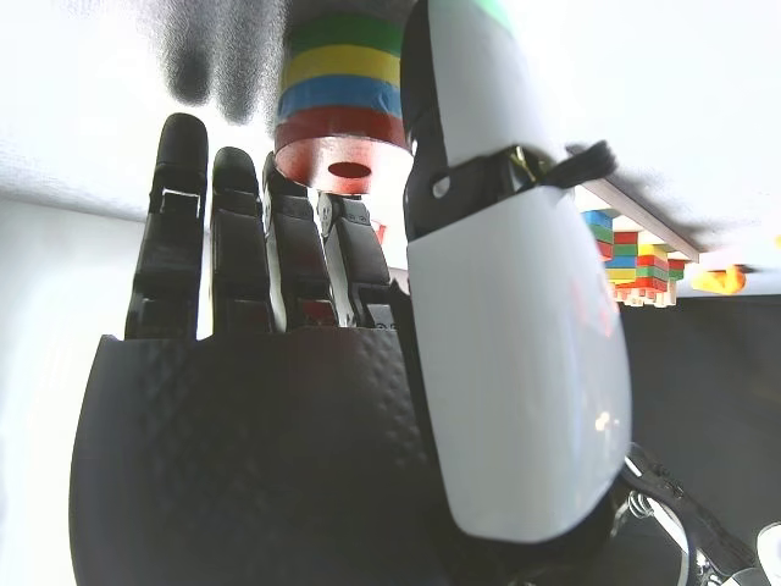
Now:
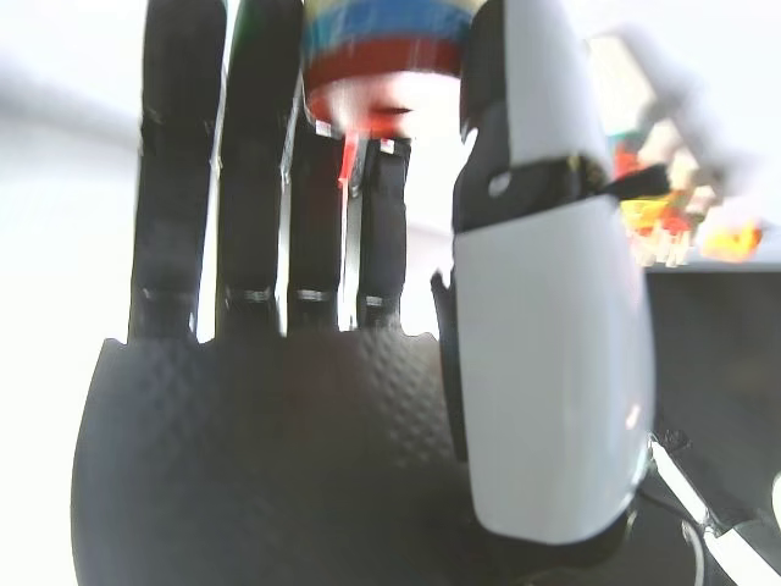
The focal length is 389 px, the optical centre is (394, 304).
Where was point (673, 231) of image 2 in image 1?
[649, 291]
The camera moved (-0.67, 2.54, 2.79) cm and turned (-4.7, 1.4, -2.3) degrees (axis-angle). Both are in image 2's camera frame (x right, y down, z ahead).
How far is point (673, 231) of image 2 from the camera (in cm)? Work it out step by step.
In image 1: (649, 291)
Lens distortion: too large to triangulate
Estimated depth ≈ 26.4 cm
